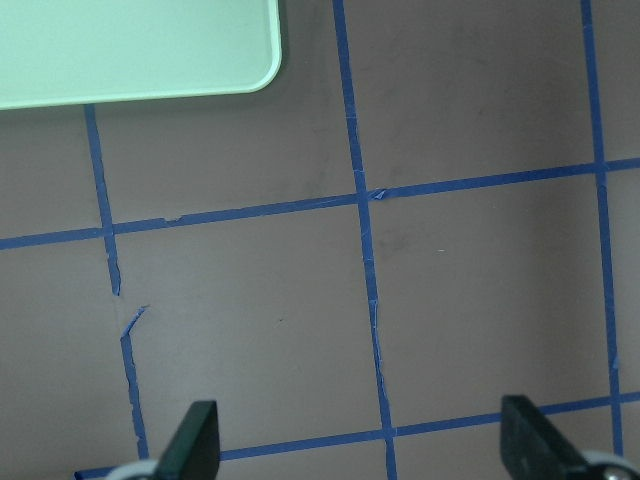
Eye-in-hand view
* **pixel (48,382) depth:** 0.450 m.
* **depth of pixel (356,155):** 0.446 m.
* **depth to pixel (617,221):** 0.464 m.
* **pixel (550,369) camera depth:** 0.475 m.
